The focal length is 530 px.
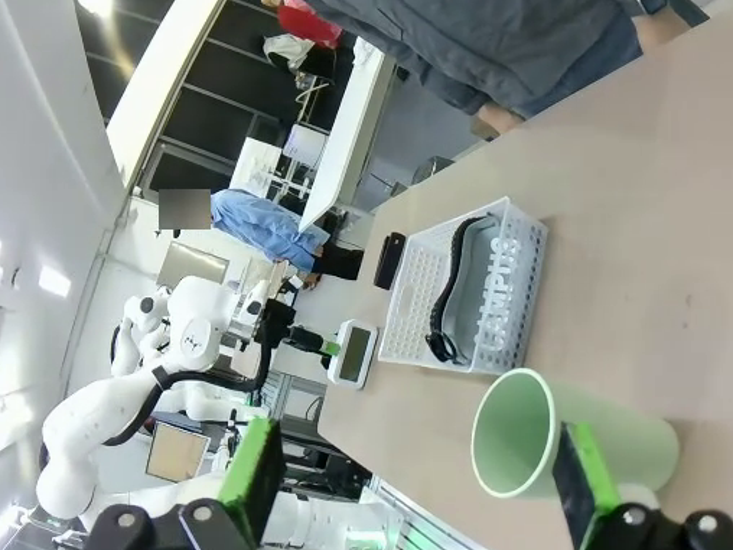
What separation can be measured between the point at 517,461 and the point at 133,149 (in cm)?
565.0

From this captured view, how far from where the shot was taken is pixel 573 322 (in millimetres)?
590

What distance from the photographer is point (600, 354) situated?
52.6 centimetres

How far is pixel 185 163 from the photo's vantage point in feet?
18.124

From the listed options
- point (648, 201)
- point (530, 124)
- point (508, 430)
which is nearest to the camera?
point (508, 430)

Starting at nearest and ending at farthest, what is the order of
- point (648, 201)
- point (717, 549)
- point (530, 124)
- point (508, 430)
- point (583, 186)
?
point (717, 549) → point (508, 430) → point (648, 201) → point (583, 186) → point (530, 124)

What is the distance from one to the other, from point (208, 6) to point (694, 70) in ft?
19.287

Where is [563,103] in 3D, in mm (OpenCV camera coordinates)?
(294, -258, 724)

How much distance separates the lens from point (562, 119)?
0.724m

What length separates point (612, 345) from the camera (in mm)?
511

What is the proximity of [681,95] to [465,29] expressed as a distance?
12.87 inches

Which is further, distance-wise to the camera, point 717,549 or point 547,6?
point 547,6

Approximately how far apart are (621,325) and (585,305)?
0.072 m

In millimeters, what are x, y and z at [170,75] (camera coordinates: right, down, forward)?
(-2126, -2153, 5174)

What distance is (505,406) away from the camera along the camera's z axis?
0.372m

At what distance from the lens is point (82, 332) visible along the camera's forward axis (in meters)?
5.599

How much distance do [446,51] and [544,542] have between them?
26.40 inches

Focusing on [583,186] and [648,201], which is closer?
[648,201]

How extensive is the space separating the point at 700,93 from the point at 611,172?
160mm

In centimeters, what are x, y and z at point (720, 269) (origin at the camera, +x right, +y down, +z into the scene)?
(30.6, -0.5, 38.5)

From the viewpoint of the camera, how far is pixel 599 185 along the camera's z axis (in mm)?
601

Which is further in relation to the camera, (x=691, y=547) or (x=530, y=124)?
(x=530, y=124)

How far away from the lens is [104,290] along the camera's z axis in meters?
5.633
